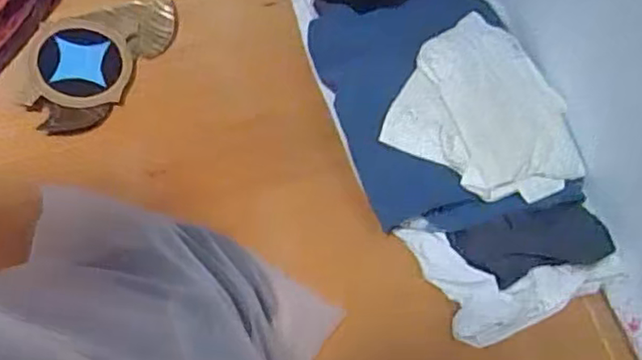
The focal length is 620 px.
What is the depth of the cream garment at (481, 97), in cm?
65.5
